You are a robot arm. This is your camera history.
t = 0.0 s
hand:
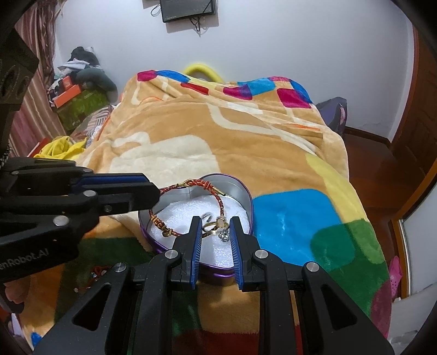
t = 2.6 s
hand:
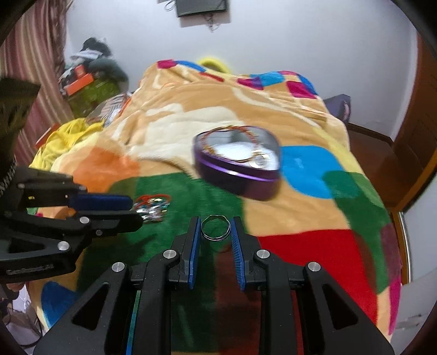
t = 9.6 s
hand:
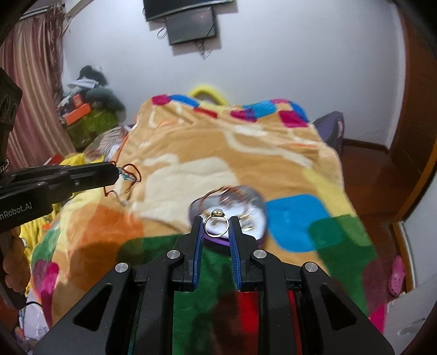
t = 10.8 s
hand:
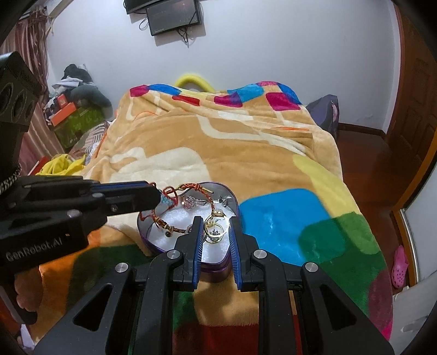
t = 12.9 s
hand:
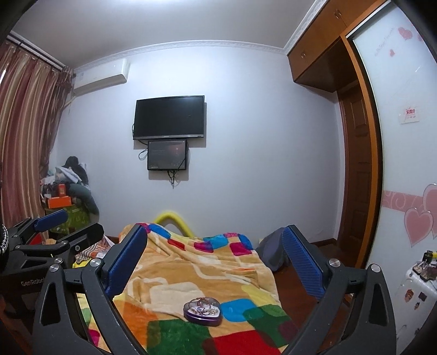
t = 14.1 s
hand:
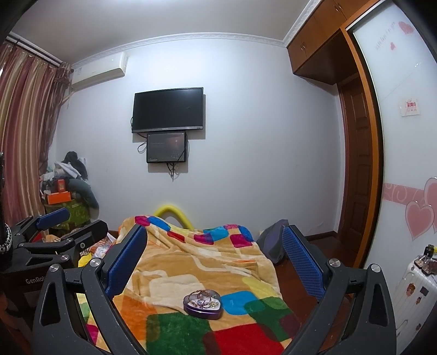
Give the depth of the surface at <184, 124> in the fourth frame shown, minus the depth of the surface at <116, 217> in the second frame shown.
20.9 cm
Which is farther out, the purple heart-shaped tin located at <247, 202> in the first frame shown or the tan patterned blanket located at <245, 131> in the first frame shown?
the tan patterned blanket
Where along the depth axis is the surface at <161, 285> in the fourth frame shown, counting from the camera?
5.7 cm
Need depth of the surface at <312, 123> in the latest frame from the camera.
163.8 cm
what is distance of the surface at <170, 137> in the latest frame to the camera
153.3 cm
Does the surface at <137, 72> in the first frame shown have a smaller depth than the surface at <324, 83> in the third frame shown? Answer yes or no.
no
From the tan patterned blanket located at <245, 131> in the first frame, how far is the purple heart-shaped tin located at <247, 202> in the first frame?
15.7 cm
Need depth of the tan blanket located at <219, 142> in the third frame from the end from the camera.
27.9 cm
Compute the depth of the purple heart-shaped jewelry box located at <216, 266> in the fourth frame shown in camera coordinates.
11.1 cm
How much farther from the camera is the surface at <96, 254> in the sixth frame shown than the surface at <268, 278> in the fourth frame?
65.0 cm
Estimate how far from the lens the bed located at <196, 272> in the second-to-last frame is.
54.6 cm
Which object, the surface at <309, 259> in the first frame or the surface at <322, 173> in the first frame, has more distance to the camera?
the surface at <322, 173> in the first frame
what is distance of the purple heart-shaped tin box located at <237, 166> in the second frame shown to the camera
14.8 cm
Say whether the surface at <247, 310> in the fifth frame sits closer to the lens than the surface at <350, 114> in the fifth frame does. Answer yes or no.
yes
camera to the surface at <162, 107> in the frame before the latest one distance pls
153.0 cm
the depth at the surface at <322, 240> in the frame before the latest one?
177.0 cm
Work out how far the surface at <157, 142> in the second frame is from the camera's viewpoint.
25.3 cm
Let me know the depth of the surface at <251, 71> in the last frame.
155.9 cm
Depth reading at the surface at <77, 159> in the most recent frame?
152.5 cm
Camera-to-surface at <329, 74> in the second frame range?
94.6 cm
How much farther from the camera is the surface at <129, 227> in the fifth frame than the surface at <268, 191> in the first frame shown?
70.4 cm
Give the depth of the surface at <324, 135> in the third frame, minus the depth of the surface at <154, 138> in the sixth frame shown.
-45.4 cm
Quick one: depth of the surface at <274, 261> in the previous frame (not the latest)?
136.0 cm
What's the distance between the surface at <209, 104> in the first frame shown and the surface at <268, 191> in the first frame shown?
22.3 cm
